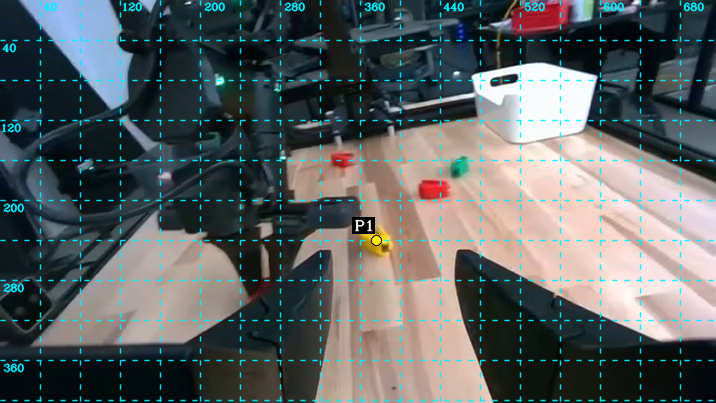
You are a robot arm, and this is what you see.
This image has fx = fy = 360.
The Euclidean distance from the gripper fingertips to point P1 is 271 millimeters.
